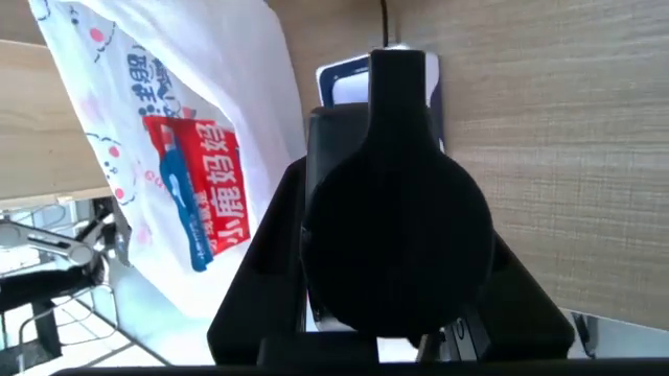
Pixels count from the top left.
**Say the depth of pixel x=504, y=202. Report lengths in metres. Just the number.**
0.285

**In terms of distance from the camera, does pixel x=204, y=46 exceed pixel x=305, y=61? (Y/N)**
N.

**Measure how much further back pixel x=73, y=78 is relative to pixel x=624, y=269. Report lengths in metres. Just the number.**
0.077

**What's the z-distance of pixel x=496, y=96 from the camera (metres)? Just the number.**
0.279

